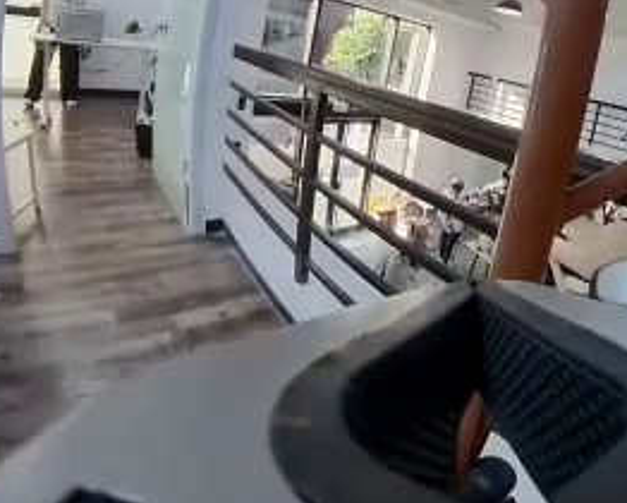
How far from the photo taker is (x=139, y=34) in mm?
3031

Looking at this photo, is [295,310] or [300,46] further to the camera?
[300,46]

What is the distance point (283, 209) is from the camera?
6.924ft

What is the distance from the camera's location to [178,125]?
6.758 ft

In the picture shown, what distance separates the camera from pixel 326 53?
4.852 meters

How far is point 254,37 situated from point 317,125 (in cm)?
386.9

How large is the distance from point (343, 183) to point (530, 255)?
253.05 inches

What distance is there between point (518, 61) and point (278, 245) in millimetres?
5541

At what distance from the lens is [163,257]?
6.439ft

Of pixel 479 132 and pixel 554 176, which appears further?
pixel 479 132

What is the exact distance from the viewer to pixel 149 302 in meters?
1.667

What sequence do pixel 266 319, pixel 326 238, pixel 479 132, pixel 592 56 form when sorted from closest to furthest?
1. pixel 592 56
2. pixel 479 132
3. pixel 326 238
4. pixel 266 319

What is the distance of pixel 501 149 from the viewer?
0.675 metres

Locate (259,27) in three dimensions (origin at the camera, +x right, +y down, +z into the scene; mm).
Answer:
(-895, -2776, 4330)

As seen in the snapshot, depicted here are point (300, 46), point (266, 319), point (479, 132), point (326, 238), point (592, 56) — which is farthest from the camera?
point (300, 46)

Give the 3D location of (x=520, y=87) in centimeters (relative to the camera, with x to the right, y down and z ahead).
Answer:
(347.8, -270.7, 509.4)

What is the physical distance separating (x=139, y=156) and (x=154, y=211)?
0.949m

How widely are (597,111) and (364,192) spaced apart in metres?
4.216

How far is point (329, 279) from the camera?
1.544m

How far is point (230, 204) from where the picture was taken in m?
2.344

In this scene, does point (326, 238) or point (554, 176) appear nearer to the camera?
point (554, 176)

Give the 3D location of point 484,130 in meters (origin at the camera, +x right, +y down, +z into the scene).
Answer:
(0.365, -0.251, 0.703)

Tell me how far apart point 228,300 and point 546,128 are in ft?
5.551
